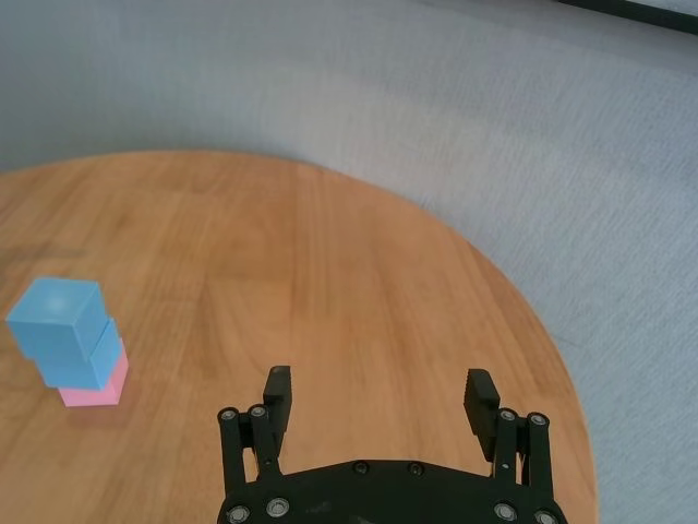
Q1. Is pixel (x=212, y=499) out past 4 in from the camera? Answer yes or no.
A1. Yes.

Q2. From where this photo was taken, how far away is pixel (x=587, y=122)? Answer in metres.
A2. 0.423 m.

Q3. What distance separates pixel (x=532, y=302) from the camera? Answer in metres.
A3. 0.550 m.

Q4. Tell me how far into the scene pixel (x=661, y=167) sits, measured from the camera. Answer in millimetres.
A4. 417 mm.

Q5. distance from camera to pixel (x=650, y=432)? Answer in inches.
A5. 22.7 in.

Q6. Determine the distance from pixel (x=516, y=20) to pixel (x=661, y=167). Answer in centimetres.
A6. 20.1 cm.

